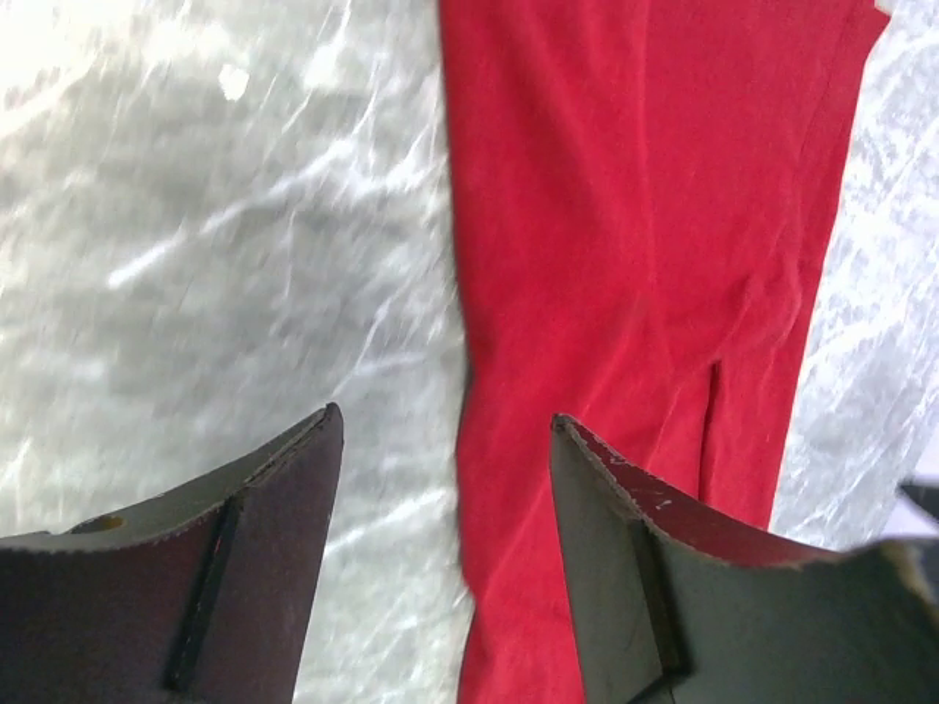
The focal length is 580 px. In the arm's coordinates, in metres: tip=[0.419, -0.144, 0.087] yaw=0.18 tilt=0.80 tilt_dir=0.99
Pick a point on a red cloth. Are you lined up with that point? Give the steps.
Red cloth: at (647, 150)
Going straight down, the gripper lands at: (335, 348)
Gap right in the image ≈ 0.142 m
Gap up in the image ≈ 0.070 m
Image right, in the arm's axes = (cos(yaw), sin(yaw)) = (cos(0.18), sin(0.18)) = (0.984, 0.179)
Image up, in the arm's axes = (-sin(yaw), cos(yaw)) = (-0.179, 0.984)
Move = gap right × image right + gap up × image up = 0.142 × (0.984, 0.179) + 0.070 × (-0.179, 0.984) = (0.127, 0.094) m
Goal = tip + move = (0.419, -0.144) + (0.127, 0.094) = (0.546, -0.050) m
Distance to move = √(0.127² + 0.094²) = 0.158 m
Lined up (within 0.02 m)? 0.158 ≥ 0.02, so no
